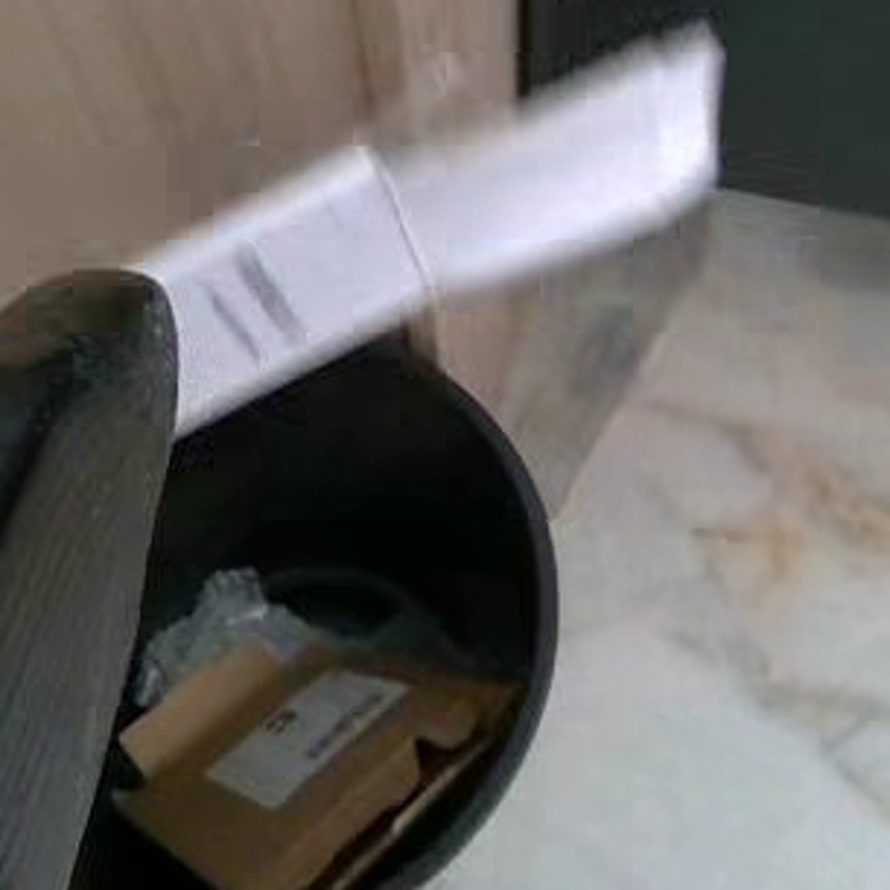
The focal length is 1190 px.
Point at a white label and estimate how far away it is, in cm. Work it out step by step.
Position in the image: (313, 725)
Edge pixels: (237, 793), (368, 677)
Span in pixels = √((368 - 237)² + (793 - 677)²) = 175 px
Physical span ≈ 8.9 cm
Distance from the camera = focal length · physical span / span in pixels = 1190 · 8.9 / 175 = 60.5 cm
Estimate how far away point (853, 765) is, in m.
0.725
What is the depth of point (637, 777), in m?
0.728
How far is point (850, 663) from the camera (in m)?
0.758
